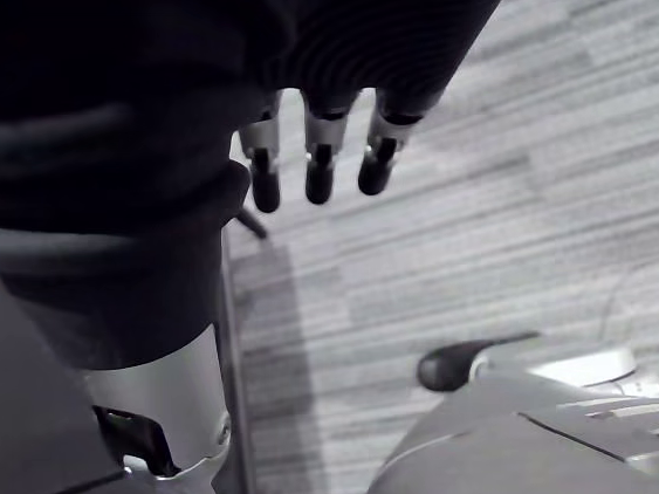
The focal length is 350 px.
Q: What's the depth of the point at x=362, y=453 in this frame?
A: About 52.7 cm.
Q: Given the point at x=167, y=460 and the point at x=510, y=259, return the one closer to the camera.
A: The point at x=167, y=460.
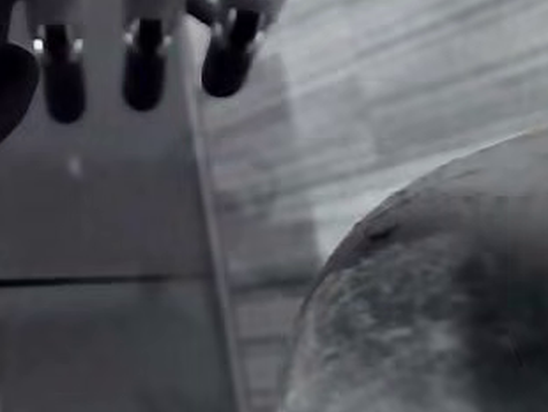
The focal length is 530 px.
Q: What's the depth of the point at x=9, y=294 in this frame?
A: About 29.3 cm.
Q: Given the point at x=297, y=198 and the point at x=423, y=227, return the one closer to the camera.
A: The point at x=423, y=227.
